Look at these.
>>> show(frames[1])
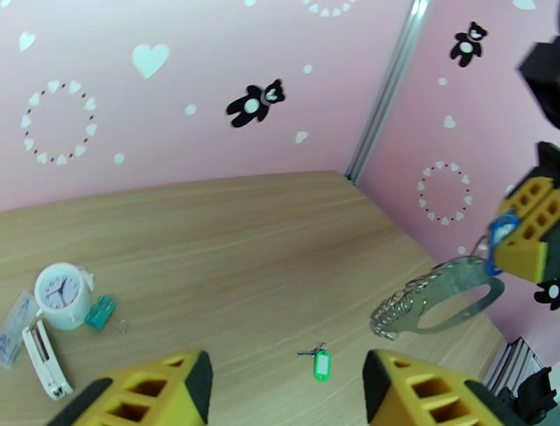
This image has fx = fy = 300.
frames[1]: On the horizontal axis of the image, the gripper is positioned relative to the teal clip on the right.
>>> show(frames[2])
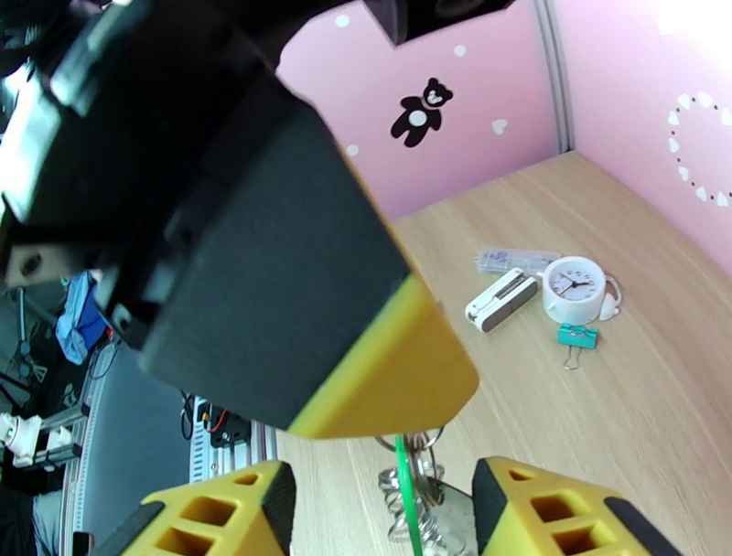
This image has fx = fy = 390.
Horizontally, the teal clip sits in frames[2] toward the right.
